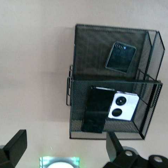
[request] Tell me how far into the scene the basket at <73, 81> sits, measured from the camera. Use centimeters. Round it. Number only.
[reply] 35
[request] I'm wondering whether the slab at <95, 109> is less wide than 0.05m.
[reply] no
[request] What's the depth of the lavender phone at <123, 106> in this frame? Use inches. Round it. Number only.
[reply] 16
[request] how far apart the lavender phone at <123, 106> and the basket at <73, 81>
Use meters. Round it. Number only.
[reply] 0.17
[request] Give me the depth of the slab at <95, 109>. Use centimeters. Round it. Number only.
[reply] 40
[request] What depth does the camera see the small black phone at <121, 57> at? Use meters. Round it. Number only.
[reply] 0.42
